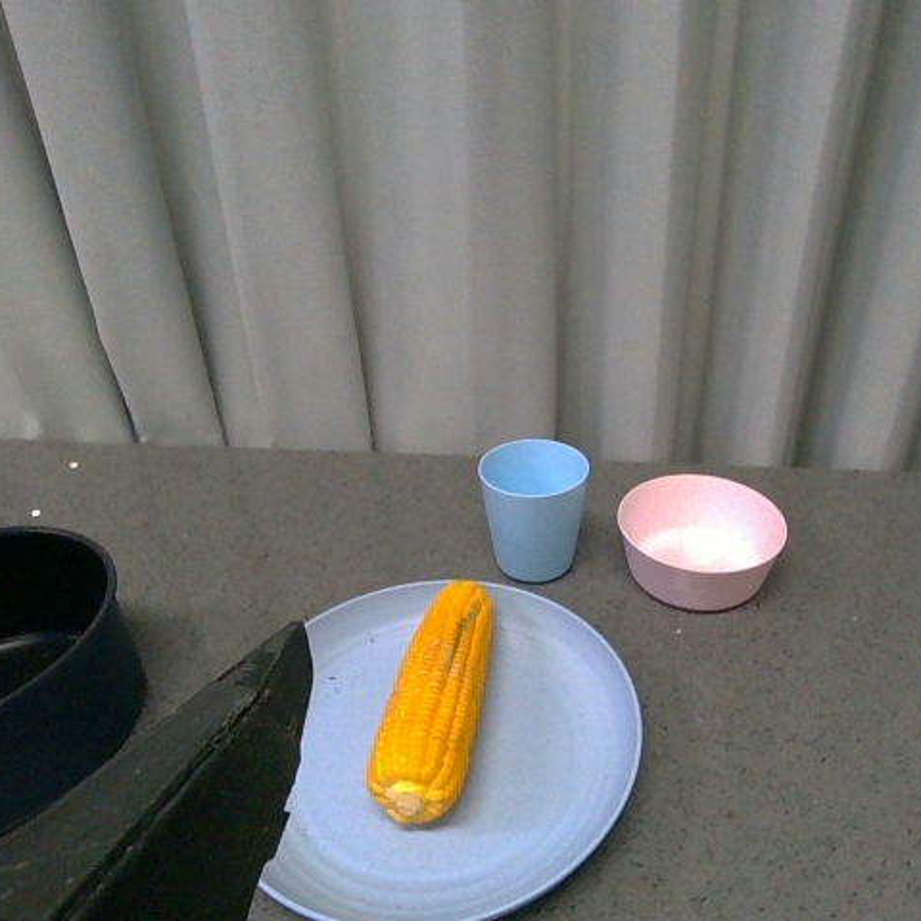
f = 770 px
[INFO] TCP approach offset of the corn: 0.180 m
[INFO] required lateral move for the corn: Left
[INFO] in-hand camera vertical offset from the gripper axis to the corn: 0.230 m down
